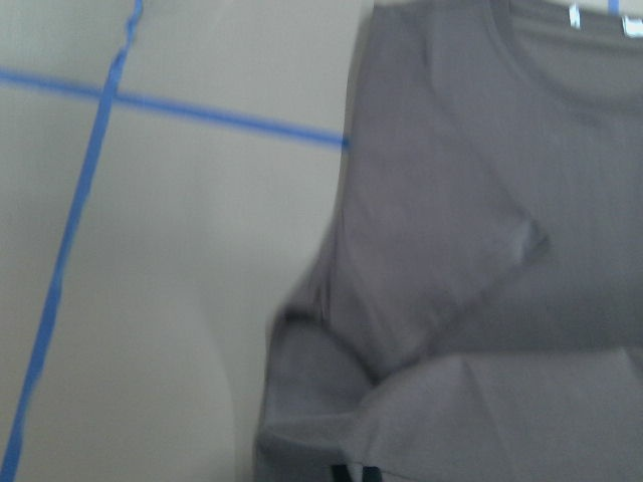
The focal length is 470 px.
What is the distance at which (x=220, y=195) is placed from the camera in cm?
34.5

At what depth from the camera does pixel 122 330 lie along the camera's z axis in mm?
319

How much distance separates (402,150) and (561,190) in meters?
0.13

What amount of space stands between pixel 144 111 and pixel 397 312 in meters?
0.24

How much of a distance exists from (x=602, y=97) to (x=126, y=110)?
38.5cm

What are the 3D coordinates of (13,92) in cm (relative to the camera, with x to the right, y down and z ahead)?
(-22.7, -11.1, 34.2)

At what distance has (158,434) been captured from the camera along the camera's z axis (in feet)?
1.02

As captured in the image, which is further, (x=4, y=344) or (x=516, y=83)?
(x=516, y=83)

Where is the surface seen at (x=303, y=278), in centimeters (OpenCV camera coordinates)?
(-1.3, 2.5, 33.8)

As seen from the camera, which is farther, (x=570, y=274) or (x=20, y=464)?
(x=570, y=274)

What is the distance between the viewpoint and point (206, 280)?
1.088 feet

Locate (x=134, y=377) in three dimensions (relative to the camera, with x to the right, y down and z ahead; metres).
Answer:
(-0.127, 0.090, 0.315)

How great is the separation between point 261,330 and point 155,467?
111mm

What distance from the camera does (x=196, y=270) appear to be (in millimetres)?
332

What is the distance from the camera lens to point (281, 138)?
14.07 inches

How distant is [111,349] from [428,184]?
0.26m

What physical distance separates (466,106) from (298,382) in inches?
9.84

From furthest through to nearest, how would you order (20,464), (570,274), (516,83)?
(516,83) → (570,274) → (20,464)

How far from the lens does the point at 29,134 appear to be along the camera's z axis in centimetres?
33.8

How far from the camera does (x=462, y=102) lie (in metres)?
0.38

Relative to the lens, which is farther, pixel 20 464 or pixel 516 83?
pixel 516 83

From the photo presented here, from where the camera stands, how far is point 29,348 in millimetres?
311

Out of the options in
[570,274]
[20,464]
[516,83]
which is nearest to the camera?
[20,464]
